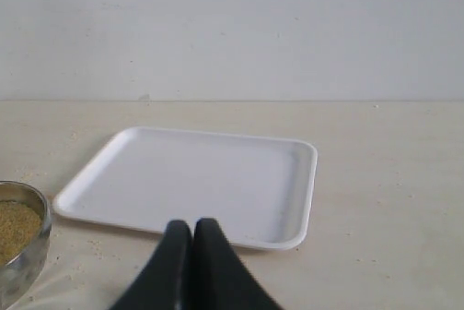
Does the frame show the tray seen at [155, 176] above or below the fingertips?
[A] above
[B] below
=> A
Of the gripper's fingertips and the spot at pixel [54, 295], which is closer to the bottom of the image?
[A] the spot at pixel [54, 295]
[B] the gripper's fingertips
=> A
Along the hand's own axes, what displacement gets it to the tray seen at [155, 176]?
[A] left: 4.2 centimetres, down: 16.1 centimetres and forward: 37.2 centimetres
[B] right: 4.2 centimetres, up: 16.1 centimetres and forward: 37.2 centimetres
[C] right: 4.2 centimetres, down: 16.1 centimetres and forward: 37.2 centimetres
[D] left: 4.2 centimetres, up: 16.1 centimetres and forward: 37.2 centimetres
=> A
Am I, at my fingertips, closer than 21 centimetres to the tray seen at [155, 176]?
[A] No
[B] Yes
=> A
